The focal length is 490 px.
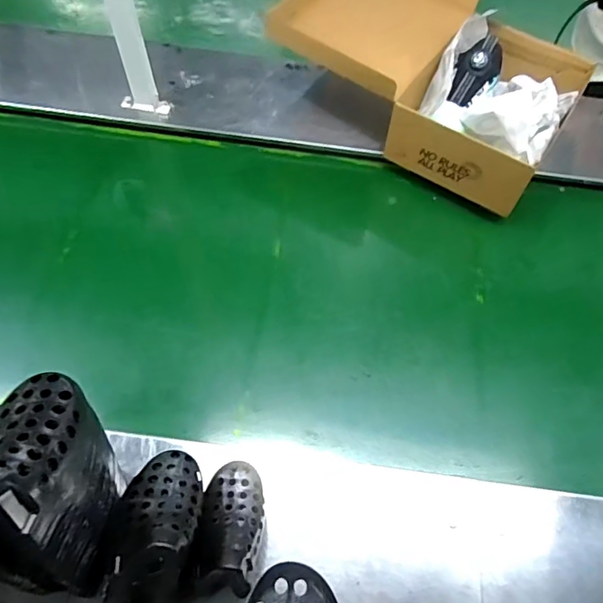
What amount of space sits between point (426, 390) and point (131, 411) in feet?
1.366

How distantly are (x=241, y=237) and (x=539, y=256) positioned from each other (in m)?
0.499

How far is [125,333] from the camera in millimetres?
746

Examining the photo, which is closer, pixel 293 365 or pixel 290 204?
pixel 293 365

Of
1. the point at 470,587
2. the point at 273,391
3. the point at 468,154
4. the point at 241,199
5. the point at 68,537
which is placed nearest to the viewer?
the point at 68,537

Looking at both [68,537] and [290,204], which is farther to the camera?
[290,204]

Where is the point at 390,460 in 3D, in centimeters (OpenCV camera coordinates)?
(12.0, 21.5, 65.3)

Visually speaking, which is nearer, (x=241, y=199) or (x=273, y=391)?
(x=273, y=391)

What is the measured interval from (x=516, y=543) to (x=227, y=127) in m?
0.822

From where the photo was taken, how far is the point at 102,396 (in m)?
0.691

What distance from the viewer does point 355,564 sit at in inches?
21.83

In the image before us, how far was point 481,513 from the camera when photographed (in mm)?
591

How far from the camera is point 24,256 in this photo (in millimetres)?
812

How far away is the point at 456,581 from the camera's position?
0.554 meters

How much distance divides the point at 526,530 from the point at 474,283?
38.3 cm

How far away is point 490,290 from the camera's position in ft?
2.622

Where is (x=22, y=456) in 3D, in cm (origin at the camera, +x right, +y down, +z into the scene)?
(-20.0, 11.1, 35.6)

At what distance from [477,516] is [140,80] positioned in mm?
886

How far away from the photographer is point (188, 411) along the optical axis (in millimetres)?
679

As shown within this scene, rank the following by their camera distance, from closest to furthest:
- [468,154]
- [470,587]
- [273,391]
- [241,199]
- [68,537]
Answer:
[68,537]
[470,587]
[273,391]
[468,154]
[241,199]

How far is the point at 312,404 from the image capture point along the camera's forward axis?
688mm

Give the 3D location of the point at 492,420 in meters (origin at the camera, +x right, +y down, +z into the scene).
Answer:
(0.277, 0.172, 0.695)

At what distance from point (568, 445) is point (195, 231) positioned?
2.196 feet
